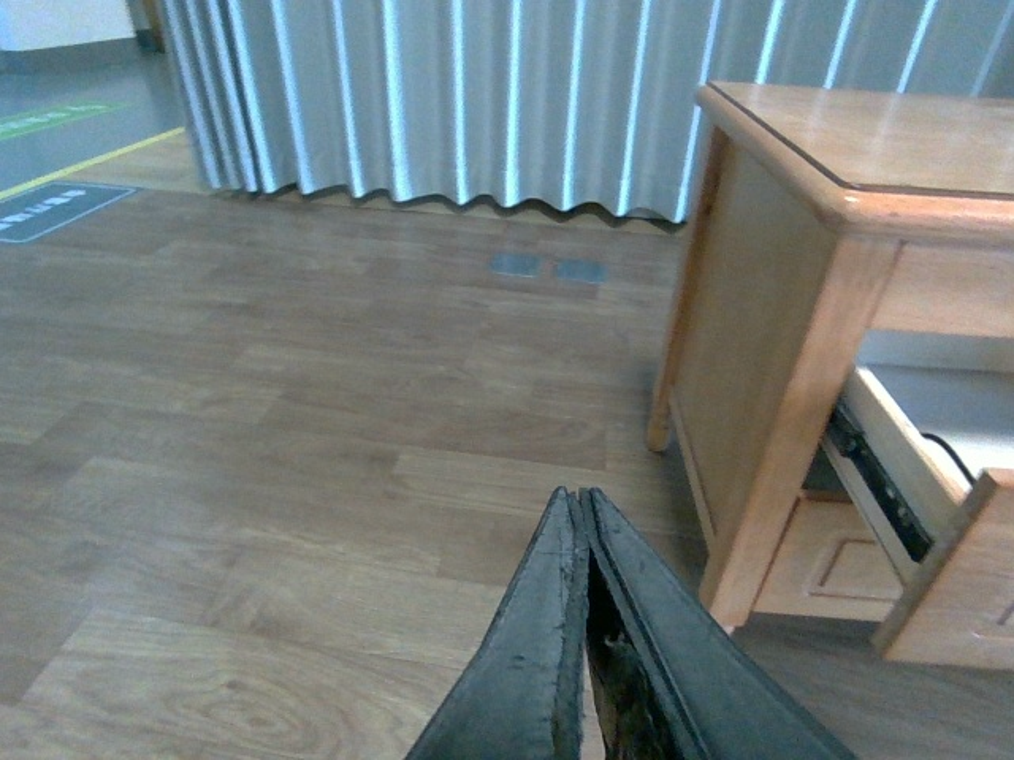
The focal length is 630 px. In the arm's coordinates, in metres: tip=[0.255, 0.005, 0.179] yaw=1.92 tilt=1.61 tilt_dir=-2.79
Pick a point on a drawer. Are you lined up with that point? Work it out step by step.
Drawer: at (948, 554)
Spot straight below the gripper: below the picture
Error right in the picture: about 0.239 m
Error up in the picture: about 0.180 m
Picture right, in the arm's axes = (cos(yaw), sin(yaw)) = (cos(1.92), sin(1.92)) = (-0.342, 0.940)
Picture up, in the arm's axes = (-sin(yaw), cos(yaw)) = (-0.940, -0.342)
Move = error right * picture right + error up * picture up = 0.239 * (-0.342, 0.940) + 0.180 * (-0.940, -0.342) = (-0.251, 0.163) m
Target = tip + move = (0.255, 0.005) + (-0.251, 0.163) = (0.004, 0.168) m
Length of the move = sqrt((-0.251)^2 + 0.163^2) = 0.299 m
Lined up (within 0.02 m)? 0.299 >= 0.02, so no
